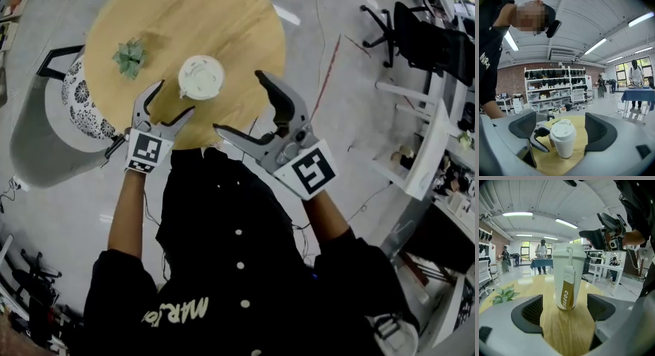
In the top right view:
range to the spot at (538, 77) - 1.97 m
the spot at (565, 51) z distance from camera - 2.32 m
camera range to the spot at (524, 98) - 2.17 m
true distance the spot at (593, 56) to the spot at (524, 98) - 4.97 m
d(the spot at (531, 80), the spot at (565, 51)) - 2.14 m
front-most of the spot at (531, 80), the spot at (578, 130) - the spot at (578, 130)
